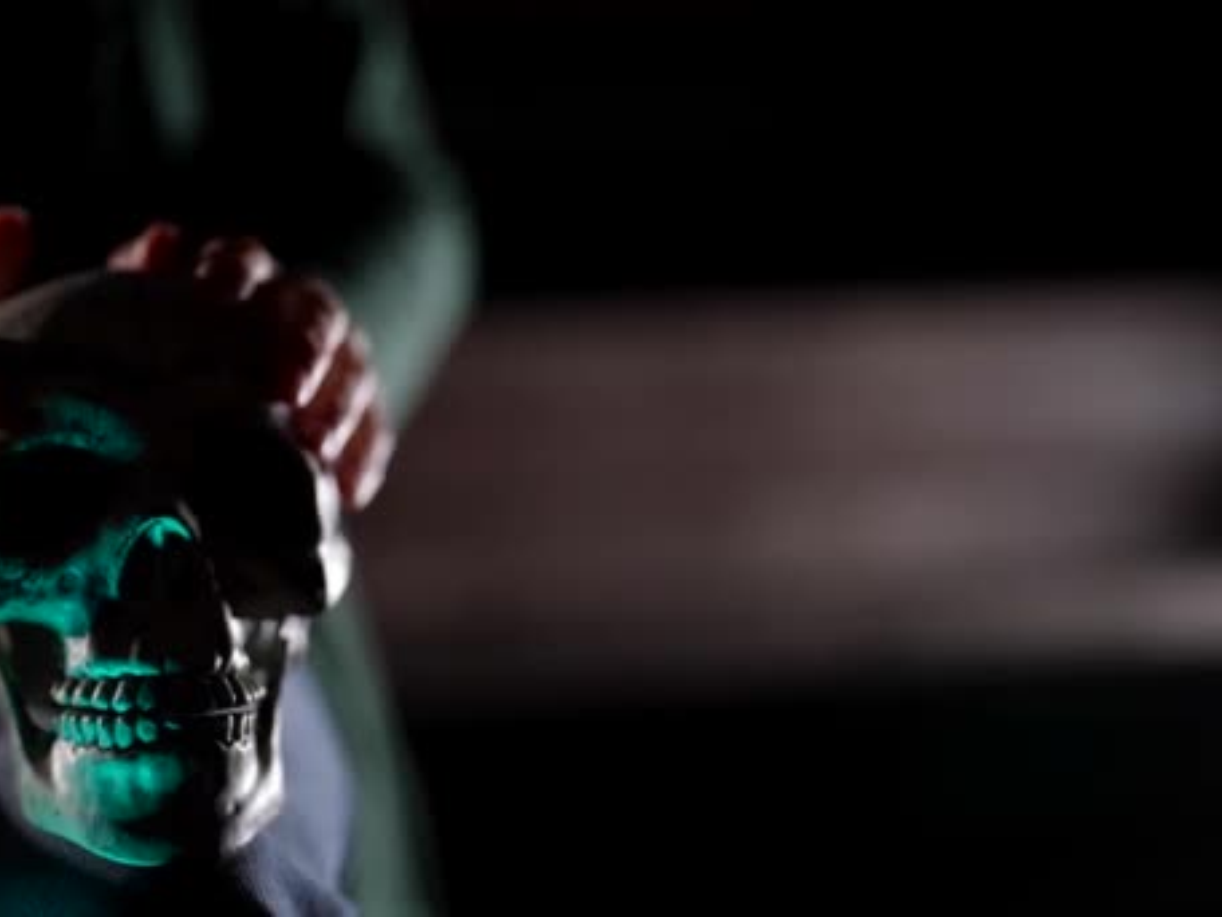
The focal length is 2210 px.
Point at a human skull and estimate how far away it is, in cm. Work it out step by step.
Pixel: (138, 572)
Endpoints: (116, 277), (159, 862)
Apparent size = √((159 − 116)² + (862 − 277)²) = 587 px
Physical size ≈ 20.0 cm
Distance = focal length × physical size ÷ apparent size = 2210 × 20.0 ÷ 587 = 75.3 cm
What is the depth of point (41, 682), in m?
0.776
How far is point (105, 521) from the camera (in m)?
0.762
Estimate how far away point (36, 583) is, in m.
0.760
